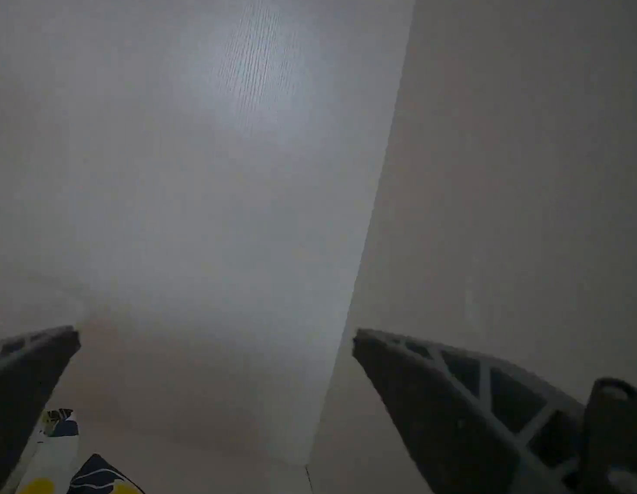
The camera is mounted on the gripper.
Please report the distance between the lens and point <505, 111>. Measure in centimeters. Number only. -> 32.5
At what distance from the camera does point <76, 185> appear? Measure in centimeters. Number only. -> 47.2
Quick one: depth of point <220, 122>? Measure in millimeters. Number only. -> 493
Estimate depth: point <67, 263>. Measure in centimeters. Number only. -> 48.5
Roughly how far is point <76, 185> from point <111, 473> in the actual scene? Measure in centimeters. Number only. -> 33.2
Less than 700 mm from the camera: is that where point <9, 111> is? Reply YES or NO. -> YES
